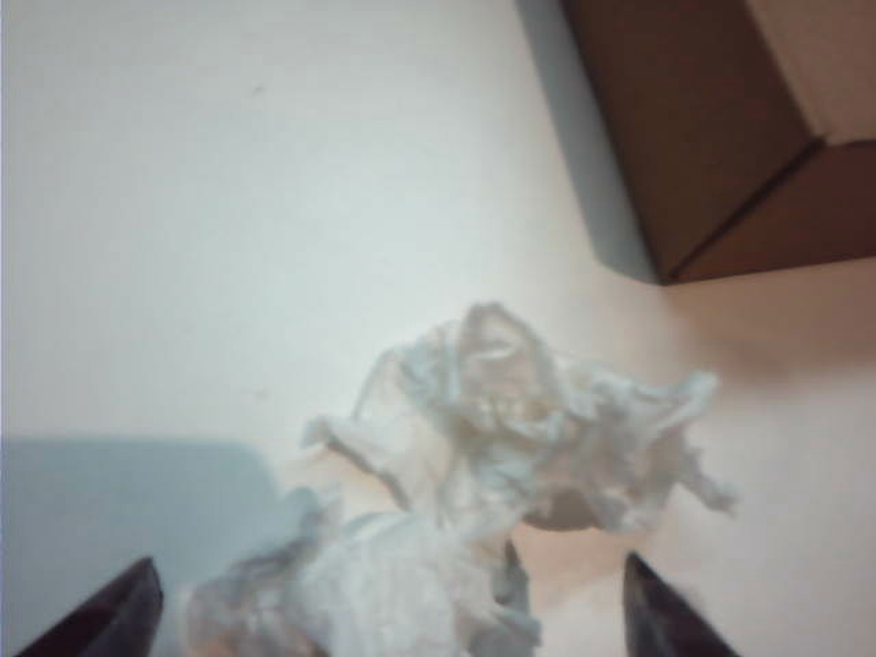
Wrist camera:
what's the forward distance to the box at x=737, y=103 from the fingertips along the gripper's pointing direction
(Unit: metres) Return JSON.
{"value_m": 0.071}
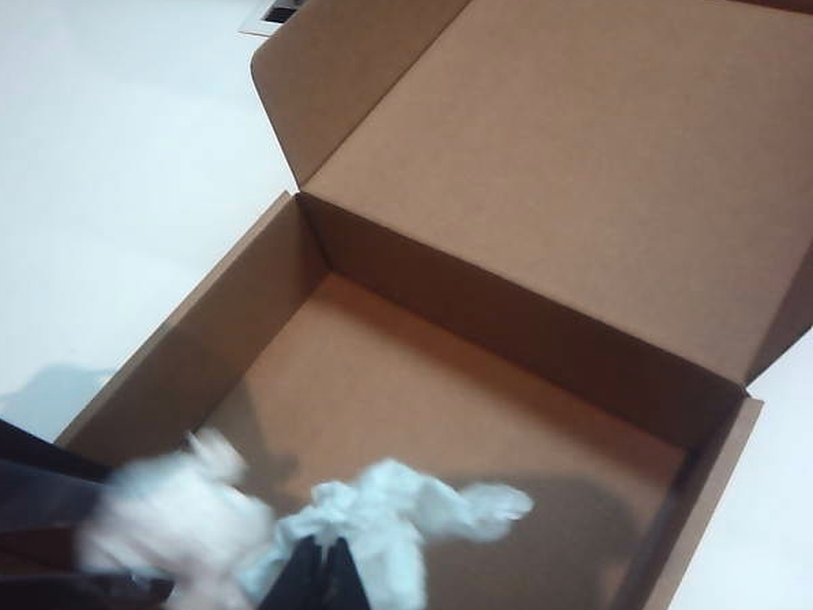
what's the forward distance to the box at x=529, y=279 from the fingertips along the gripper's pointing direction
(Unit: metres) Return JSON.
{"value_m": 0.142}
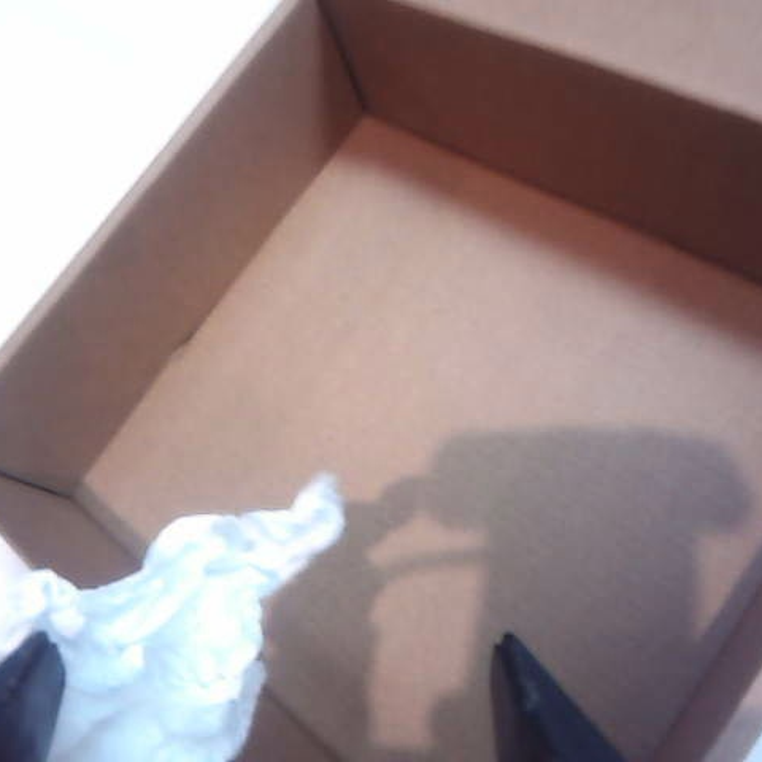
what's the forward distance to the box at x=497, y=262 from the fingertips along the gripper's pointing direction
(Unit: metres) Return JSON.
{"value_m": 0.162}
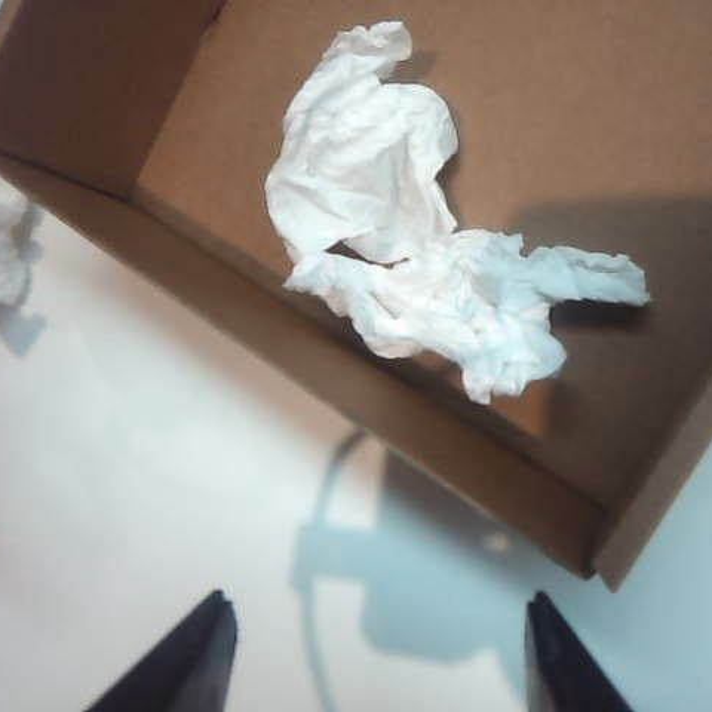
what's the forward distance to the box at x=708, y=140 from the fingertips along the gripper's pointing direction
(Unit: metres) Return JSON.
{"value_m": 0.116}
